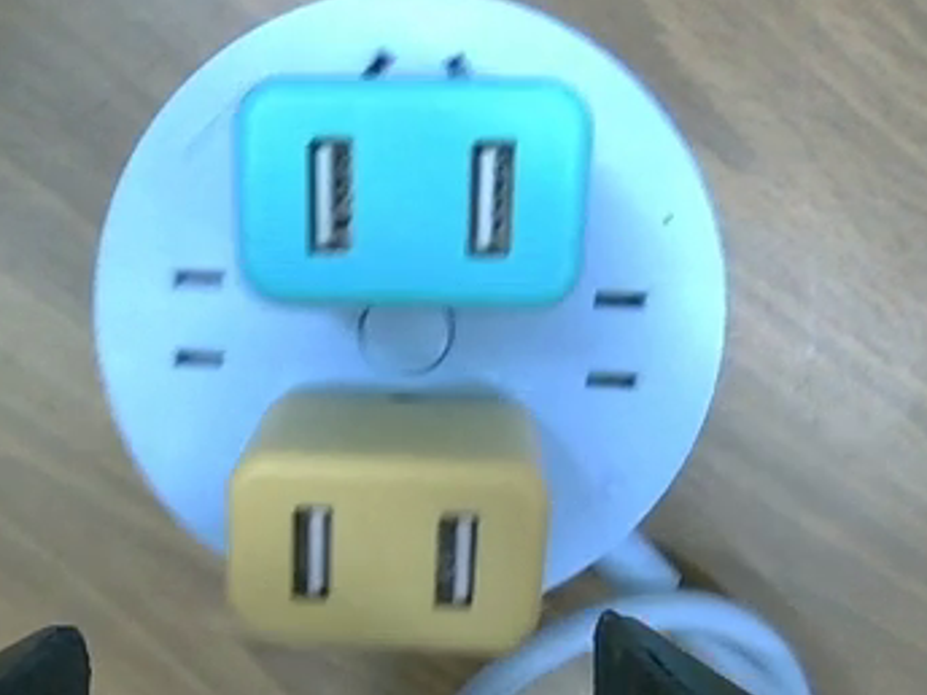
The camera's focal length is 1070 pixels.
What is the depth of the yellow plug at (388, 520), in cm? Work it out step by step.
True size ≈ 3.9 cm
Edges: (229, 513), (546, 527)
Size in pixels = √((546 − 229)² + (527 − 513)²) = 317 px
Distance from the camera = focal length × true size ÷ size in pixels = 1070 × 3.9 ÷ 317 = 13.2 cm
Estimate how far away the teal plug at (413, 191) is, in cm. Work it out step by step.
True size ≈ 3.9 cm
Edges: (238, 191), (586, 191)
Size in pixels = 586 − 238 = 348 px
Distance from the camera = focal length × true size ÷ size in pixels = 1070 × 3.9 ÷ 348 = 12.0 cm
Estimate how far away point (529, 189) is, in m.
0.118
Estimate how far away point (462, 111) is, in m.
0.116
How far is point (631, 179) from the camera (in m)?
0.157
